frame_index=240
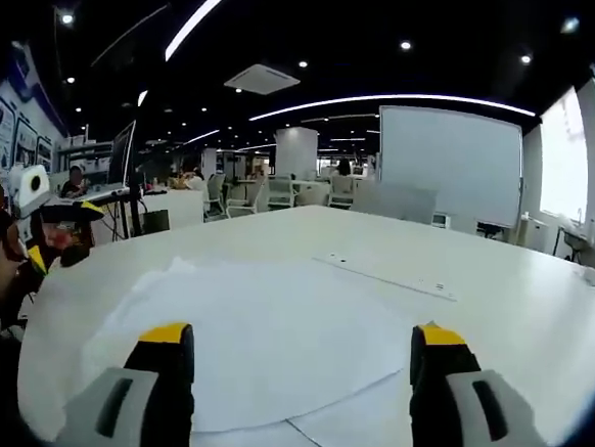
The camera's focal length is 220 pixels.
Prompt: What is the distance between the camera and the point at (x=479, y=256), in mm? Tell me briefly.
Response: Approximately 430 mm.

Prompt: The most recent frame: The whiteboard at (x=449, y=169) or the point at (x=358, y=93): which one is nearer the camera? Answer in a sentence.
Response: The whiteboard at (x=449, y=169) is closer to the camera.

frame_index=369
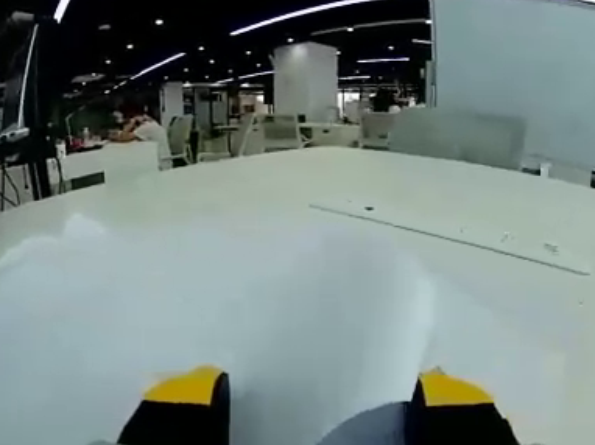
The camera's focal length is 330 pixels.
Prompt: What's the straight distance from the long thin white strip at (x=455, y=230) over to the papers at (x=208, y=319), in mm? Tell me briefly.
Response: Looks like 241 mm.

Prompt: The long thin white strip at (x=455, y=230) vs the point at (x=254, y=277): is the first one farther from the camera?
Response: yes

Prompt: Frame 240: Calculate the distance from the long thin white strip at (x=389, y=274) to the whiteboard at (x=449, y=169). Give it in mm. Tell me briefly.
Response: approx 923 mm

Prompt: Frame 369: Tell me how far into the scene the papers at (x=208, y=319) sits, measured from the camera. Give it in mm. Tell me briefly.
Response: 166 mm from the camera.

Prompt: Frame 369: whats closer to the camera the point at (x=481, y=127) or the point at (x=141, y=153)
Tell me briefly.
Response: Going with the point at (x=481, y=127).

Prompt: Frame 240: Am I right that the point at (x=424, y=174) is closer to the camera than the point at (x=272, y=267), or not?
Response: no

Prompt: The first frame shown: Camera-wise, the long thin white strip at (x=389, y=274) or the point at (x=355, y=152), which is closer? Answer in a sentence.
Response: The long thin white strip at (x=389, y=274) is closer.

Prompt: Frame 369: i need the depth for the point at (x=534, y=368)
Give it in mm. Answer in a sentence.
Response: I'd say 112 mm.

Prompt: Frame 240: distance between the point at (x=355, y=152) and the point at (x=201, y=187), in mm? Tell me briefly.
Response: Approximately 3520 mm.

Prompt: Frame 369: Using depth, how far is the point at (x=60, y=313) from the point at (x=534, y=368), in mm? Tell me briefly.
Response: About 264 mm.

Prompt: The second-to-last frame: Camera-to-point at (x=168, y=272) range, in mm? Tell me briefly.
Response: About 327 mm.

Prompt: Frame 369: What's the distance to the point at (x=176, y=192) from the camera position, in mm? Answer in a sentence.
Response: It's roughly 477 mm from the lens.

